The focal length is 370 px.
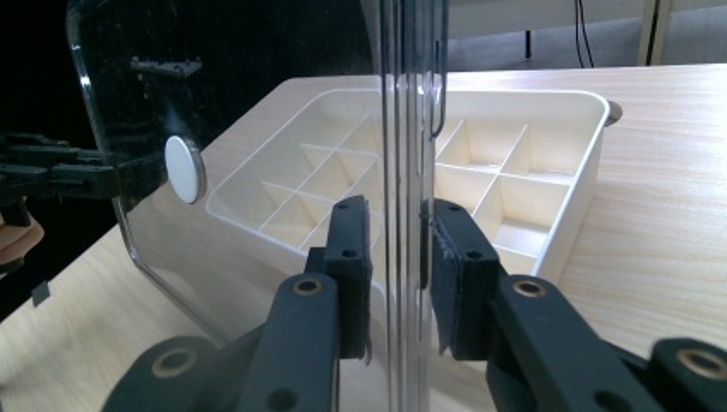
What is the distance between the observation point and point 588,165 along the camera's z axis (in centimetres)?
23.4

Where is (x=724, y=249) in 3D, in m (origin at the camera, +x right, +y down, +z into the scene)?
(0.224, 0.027, 0.229)

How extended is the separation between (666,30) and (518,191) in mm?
1370

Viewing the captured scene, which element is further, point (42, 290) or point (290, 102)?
point (42, 290)

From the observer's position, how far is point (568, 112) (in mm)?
275

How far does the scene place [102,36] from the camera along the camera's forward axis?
246 millimetres

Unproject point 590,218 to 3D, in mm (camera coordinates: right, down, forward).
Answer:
(170, 10, 277)

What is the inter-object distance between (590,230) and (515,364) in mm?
247

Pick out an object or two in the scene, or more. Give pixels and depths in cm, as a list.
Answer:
- tray (480,155): 34.7 cm
- lid (403,213): 8.3 cm
- knob (184,169): 22.9 cm

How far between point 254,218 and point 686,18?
1958 millimetres

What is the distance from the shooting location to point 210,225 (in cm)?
22.8

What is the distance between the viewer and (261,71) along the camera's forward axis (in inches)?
6.41

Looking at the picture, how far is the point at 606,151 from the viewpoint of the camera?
0.317m

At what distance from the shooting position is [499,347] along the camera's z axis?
0.072m

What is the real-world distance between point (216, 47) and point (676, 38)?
5.956ft

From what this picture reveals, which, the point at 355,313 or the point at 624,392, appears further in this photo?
the point at 355,313

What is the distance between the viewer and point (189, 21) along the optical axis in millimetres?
186

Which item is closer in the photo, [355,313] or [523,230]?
[355,313]
